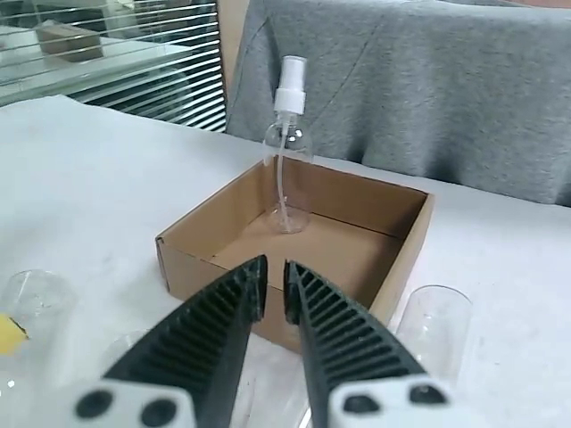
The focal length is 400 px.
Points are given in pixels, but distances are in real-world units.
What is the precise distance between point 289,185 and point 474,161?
221 mm

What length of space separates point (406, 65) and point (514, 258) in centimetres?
21.5

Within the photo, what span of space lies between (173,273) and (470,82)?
13.11 inches

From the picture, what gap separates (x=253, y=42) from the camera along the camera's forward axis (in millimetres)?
508

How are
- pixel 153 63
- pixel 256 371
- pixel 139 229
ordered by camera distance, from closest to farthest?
pixel 256 371, pixel 139 229, pixel 153 63

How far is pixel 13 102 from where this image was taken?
647 millimetres

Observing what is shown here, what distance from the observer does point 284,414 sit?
22.7cm

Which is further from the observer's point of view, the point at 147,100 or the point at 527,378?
the point at 147,100

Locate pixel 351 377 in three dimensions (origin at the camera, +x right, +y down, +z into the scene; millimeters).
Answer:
(12, 35, 86)

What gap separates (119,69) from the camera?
0.901 metres

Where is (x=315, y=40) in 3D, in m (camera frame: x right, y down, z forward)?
(0.024, -0.196, 0.454)

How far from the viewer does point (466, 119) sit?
42.2 centimetres

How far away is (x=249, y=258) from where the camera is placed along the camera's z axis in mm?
341

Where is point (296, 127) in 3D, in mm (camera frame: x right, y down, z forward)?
(2, -71, 328)

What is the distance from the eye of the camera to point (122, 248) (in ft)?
1.148

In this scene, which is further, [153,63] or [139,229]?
[153,63]

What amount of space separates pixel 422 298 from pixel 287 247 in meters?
0.120

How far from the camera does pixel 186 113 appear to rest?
1.119m

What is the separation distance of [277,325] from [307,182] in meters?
0.153

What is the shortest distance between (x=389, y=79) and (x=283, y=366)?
31.7 cm

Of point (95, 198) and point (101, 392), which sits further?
point (95, 198)

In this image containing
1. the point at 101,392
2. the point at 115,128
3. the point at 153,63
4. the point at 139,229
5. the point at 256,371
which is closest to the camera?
the point at 101,392

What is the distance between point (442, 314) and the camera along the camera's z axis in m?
0.292
